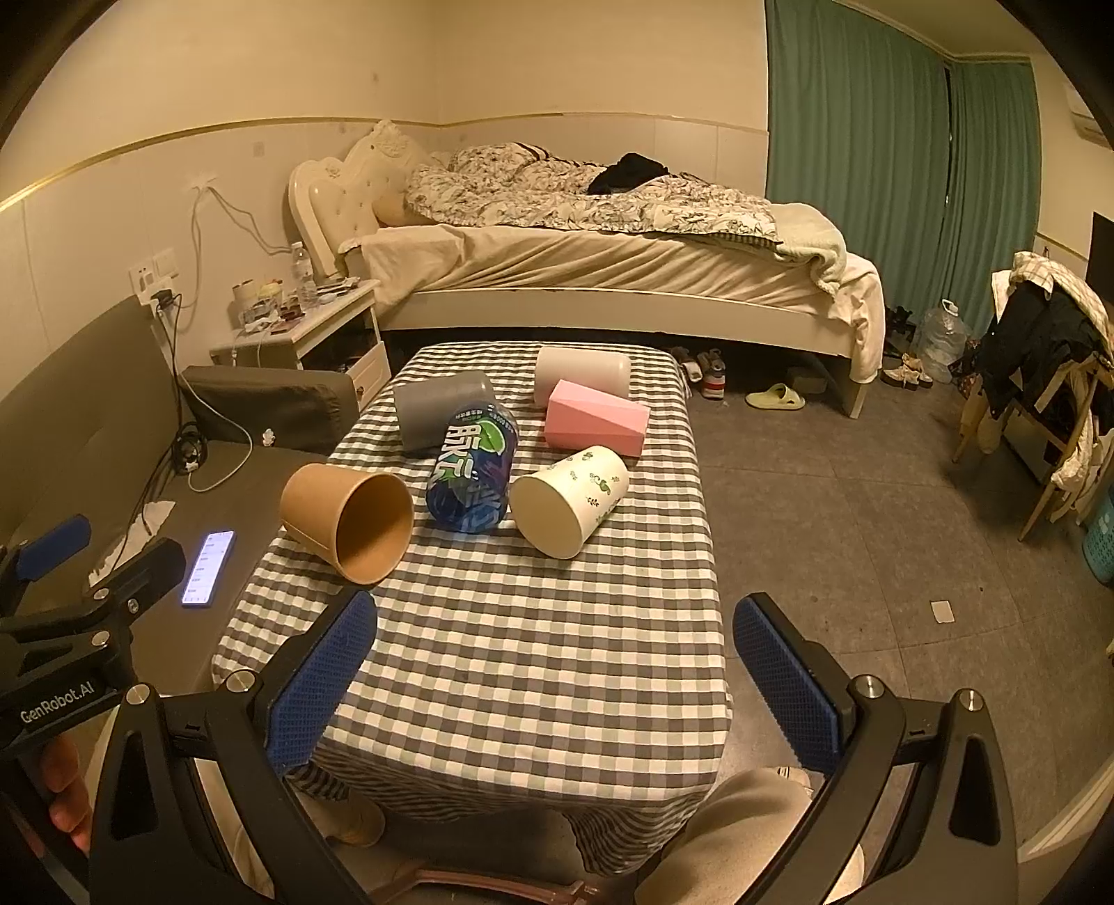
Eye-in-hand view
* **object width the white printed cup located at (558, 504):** 60 millimeters
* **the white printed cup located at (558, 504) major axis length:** 97 millimeters
